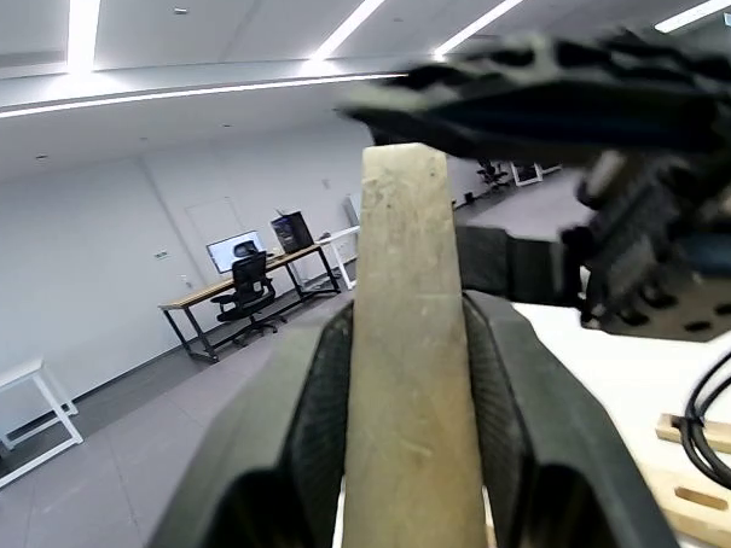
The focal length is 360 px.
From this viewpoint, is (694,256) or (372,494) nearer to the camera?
(372,494)

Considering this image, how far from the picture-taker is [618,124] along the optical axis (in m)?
0.092

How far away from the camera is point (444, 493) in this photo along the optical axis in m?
0.068

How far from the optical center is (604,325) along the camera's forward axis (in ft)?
0.479

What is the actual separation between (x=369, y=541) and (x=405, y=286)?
2.11 inches

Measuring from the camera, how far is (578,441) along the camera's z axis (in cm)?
5.0

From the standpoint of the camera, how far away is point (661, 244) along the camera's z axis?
119 mm

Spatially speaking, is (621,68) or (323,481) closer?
(323,481)

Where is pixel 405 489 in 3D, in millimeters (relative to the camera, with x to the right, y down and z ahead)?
(8, 42, 69)

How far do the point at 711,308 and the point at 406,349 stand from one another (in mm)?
113

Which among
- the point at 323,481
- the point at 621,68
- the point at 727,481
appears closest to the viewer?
the point at 323,481

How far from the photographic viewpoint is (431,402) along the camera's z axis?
0.076 m

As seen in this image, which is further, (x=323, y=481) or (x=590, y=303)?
(x=590, y=303)

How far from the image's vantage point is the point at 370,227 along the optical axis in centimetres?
10.0

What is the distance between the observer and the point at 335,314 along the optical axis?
0.275ft

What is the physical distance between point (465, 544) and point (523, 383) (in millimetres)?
33

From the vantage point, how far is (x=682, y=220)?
4.44 inches

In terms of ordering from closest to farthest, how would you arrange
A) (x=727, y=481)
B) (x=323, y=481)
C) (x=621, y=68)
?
(x=323, y=481), (x=621, y=68), (x=727, y=481)

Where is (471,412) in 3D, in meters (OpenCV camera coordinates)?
(0.022, 0.029, 0.074)

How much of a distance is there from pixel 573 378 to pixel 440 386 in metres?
0.027

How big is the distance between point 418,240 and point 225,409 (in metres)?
0.061

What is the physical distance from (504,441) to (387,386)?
0.090ft

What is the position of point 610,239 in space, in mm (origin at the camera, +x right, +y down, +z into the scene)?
(100, -14, 146)
